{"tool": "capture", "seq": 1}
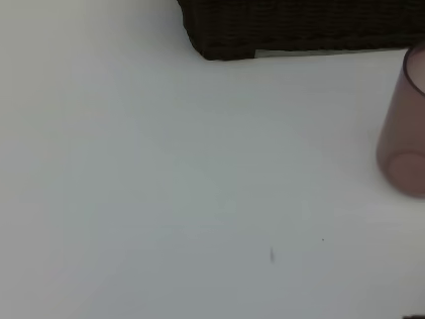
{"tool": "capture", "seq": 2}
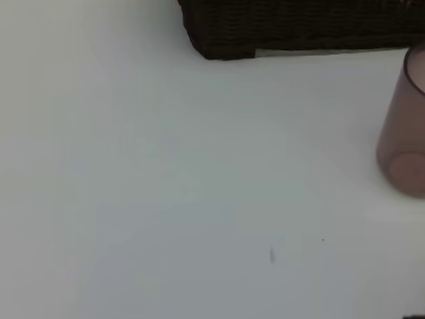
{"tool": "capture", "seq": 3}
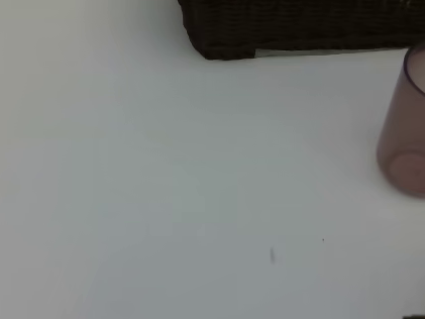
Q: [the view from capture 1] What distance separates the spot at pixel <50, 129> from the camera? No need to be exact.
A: About 20 inches from the camera.
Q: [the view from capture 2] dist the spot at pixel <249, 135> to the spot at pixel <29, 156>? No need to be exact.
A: It's about 7 inches.
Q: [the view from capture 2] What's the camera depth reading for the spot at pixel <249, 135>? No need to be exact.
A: That's 20 inches.
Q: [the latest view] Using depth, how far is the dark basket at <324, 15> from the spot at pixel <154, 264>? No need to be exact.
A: Around 10 inches, point to point.
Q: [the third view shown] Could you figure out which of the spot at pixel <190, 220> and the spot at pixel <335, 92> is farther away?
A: Looks like the spot at pixel <335, 92>.
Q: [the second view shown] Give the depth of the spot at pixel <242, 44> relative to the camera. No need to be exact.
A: The depth is 22 inches.
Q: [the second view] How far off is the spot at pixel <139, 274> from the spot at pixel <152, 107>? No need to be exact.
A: It comes to 7 inches.
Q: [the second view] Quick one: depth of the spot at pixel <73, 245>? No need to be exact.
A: The camera is 17 inches from the spot at pixel <73, 245>.
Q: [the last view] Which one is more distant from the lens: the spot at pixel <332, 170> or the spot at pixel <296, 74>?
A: The more distant is the spot at pixel <296, 74>.
